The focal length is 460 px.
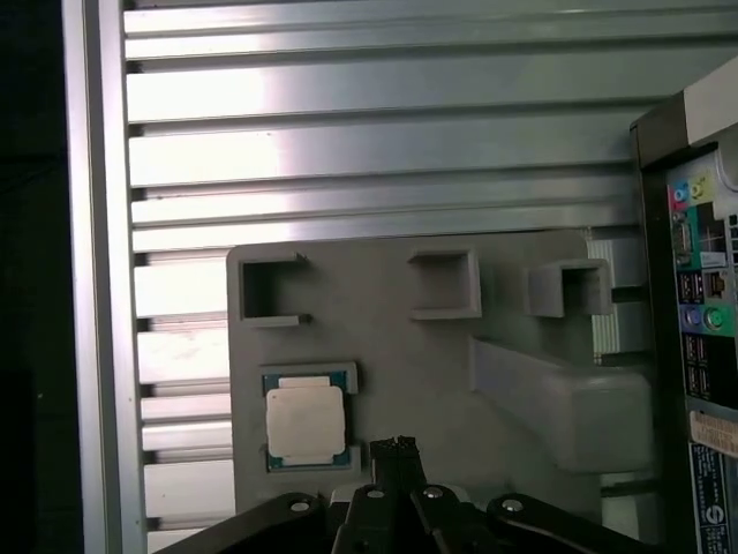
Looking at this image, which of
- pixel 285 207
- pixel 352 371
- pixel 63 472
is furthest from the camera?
pixel 63 472

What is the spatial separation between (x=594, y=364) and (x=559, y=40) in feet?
0.667

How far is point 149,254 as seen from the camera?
280mm

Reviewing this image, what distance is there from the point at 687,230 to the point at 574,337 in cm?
8.5

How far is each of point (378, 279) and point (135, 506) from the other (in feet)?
0.654

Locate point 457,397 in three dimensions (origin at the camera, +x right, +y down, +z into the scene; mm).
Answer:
(54, 69, 272)

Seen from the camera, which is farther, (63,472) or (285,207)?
(63,472)

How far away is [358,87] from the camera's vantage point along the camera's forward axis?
0.283 metres

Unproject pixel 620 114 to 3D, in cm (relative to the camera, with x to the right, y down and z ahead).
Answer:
(16.1, -10.5, 28.6)

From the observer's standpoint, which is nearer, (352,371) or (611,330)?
(352,371)

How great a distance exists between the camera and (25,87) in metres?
1.104

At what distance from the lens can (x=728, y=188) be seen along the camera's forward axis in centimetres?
22.5

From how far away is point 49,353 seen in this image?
1.100 meters

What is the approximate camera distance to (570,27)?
0.944 ft

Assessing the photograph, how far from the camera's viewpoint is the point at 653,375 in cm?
27.5

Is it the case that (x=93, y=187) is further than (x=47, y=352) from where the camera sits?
No

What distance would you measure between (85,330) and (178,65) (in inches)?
6.79

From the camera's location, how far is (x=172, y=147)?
0.280 meters

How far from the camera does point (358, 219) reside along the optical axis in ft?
0.923

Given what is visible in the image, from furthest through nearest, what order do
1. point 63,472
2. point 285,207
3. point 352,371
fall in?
1. point 63,472
2. point 285,207
3. point 352,371

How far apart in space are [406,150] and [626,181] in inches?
5.53

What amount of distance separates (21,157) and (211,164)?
1135 millimetres

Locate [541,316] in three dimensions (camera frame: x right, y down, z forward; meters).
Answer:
(0.105, 0.021, 0.275)
